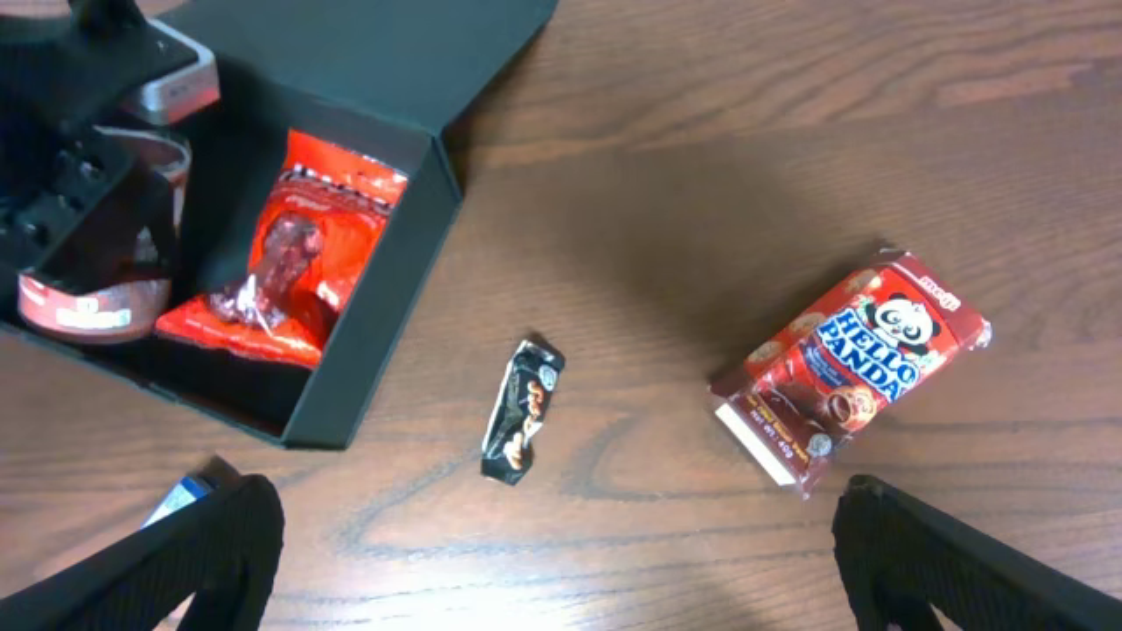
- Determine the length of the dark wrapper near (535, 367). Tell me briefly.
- 82 millimetres or so.
